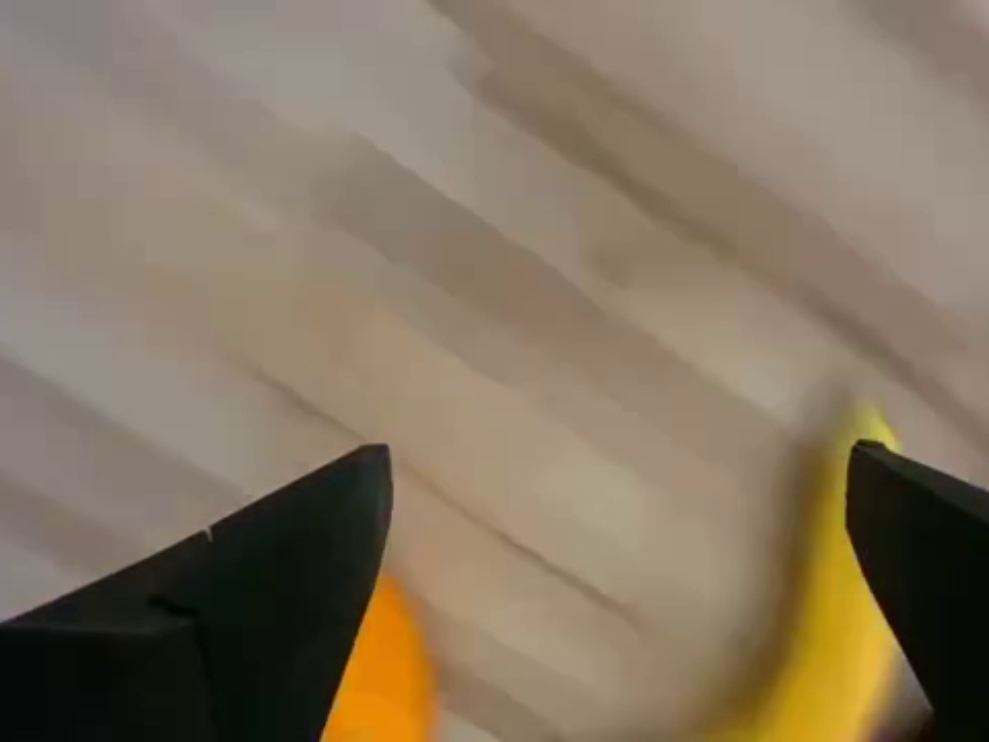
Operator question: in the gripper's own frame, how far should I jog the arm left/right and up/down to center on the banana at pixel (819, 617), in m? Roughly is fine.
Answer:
The gripper should go 0.08 meters to the right and 0.12 meters down.
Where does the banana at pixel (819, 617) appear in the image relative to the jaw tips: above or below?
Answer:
In the image, the banana at pixel (819, 617) is below the jaw tips.
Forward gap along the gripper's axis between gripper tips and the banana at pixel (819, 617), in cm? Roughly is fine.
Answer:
The banana at pixel (819, 617) is 11 centimeters ahead.
